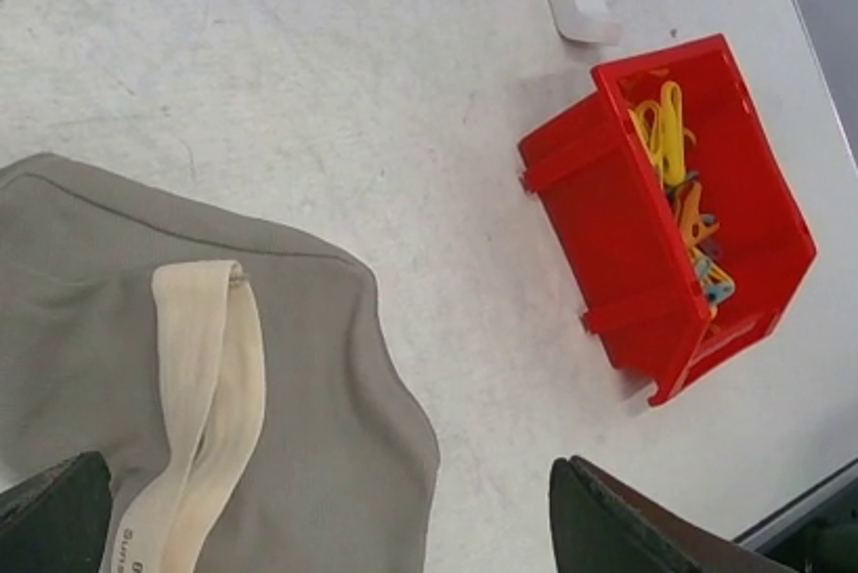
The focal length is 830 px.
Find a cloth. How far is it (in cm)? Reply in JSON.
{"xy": [189, 341], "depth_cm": 31.3}
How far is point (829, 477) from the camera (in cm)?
57.4
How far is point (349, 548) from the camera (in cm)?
37.7
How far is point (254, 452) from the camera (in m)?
0.35
